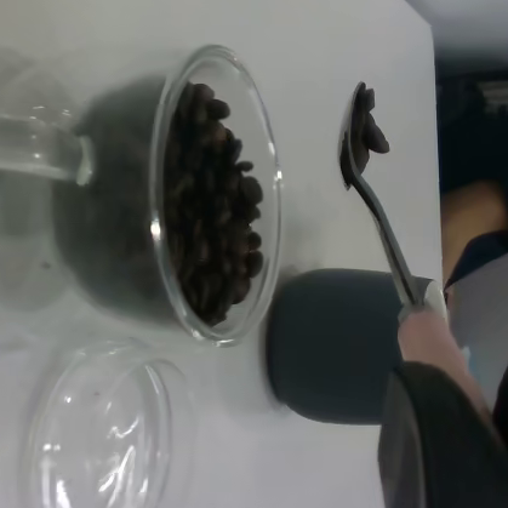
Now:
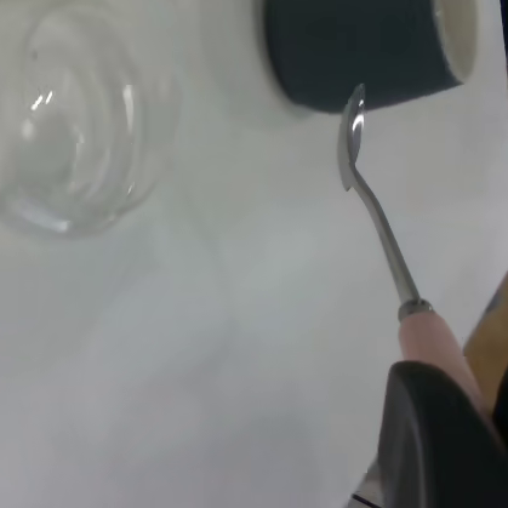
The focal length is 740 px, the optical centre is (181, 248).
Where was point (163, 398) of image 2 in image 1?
out of view
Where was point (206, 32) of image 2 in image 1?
[218, 350]
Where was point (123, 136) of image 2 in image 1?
[143, 458]
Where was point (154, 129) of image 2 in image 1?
[168, 446]
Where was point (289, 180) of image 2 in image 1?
[266, 478]
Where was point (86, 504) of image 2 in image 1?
out of view
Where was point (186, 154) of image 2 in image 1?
[189, 466]
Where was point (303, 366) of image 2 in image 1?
out of view
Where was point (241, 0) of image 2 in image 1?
[247, 318]
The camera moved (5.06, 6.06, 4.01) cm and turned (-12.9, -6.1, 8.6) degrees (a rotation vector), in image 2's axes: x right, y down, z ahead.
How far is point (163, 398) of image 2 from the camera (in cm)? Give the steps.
In image 1: out of view, so can't triangulate
Depth ≈ 31.3 cm
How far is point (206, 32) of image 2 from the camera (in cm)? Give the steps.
In image 1: (218, 350)
Lens distortion: small
Without the rotation = (218, 350) rotated by (12.9, 6.1, -8.6) degrees = (300, 171)
Disparity in y = 171 − 32 = 139 px
Pixels from centre = 171 − 248 = -77 px
Depth = (focal length × move down − pixels from centre × move ahead) / disparity = (740 × 6.06 − (-77) × 4.01) / 139 = (4484.4 − (-308.77)) / 139 = 4793.17 / 139 = 34.5 cm
